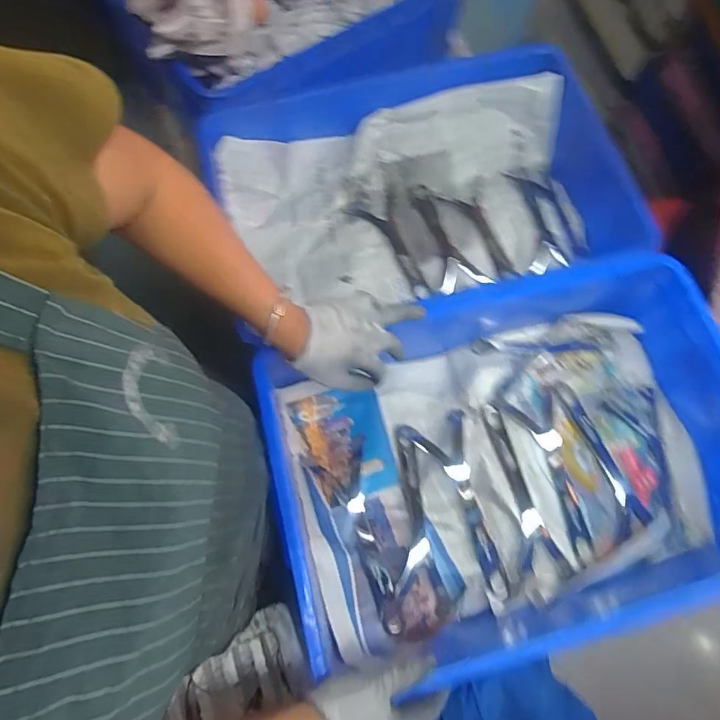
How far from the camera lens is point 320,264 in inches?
26.97

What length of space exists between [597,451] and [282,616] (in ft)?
1.404

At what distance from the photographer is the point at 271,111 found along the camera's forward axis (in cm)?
65.9

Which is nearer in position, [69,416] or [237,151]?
[69,416]

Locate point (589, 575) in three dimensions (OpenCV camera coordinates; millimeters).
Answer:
(265, 246, 583)

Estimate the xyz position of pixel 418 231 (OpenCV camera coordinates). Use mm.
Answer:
(83, -184, 686)

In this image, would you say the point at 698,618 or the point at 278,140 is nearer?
the point at 278,140

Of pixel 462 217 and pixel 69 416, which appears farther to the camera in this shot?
pixel 462 217

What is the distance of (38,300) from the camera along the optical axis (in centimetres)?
21.8

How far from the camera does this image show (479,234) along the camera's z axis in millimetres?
686

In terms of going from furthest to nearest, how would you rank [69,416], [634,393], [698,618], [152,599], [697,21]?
[697,21] → [698,618] → [634,393] → [152,599] → [69,416]

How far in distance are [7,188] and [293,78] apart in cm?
56.6

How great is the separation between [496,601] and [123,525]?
461mm

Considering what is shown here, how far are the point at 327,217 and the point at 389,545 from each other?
454 millimetres

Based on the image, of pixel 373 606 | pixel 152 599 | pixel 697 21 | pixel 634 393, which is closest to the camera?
pixel 152 599

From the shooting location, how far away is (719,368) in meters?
0.566

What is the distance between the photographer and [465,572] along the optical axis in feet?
1.941

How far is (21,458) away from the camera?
0.678 ft

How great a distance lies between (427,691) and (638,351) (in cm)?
50.1

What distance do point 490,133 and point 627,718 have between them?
3.020ft

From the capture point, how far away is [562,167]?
761 millimetres

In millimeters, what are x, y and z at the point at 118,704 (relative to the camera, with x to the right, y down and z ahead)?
(-114, 162, 241)

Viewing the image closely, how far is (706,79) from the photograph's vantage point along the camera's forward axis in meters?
1.076
